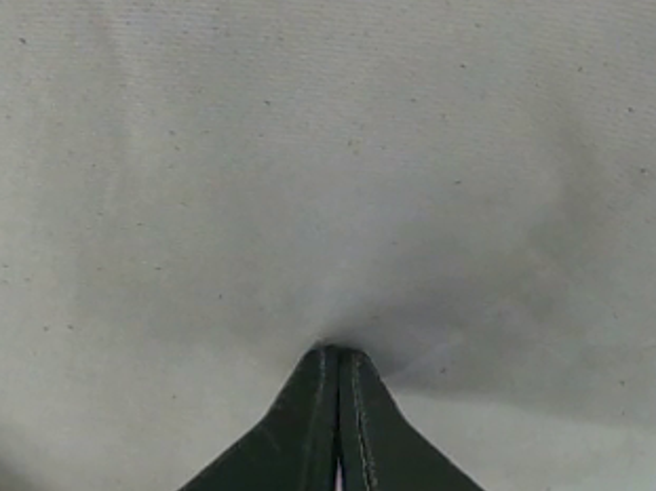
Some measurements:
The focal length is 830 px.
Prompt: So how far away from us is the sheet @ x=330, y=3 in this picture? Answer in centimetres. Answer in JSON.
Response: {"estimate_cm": 11.0}

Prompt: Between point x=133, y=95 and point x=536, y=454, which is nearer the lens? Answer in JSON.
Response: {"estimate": "point x=133, y=95"}

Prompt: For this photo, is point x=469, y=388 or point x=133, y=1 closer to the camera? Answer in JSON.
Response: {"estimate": "point x=133, y=1"}

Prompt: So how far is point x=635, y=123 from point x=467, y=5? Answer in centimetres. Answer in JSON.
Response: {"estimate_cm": 2.9}

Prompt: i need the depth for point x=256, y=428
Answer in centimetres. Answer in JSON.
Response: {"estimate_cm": 10.3}

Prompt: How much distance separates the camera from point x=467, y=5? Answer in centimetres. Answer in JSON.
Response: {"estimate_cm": 10.7}

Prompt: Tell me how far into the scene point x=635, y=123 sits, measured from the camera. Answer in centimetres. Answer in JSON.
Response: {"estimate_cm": 11.4}

